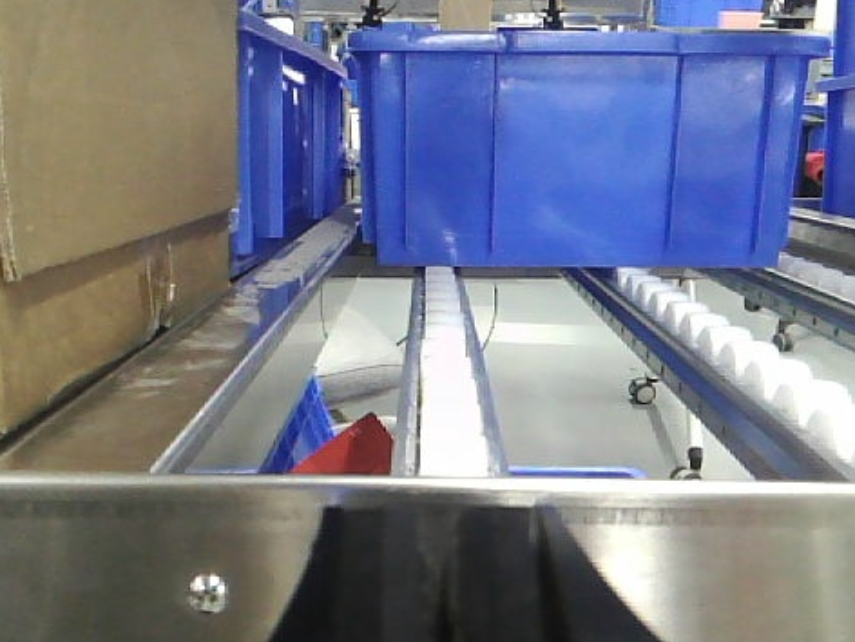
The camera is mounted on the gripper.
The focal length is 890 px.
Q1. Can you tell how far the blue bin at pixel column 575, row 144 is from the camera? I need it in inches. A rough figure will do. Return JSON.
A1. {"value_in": 26}

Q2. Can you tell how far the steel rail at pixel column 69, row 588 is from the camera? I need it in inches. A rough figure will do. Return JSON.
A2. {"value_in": 8}

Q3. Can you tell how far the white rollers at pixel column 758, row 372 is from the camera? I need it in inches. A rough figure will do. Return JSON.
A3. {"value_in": 17}

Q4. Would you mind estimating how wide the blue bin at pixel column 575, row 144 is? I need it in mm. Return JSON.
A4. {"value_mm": 171}

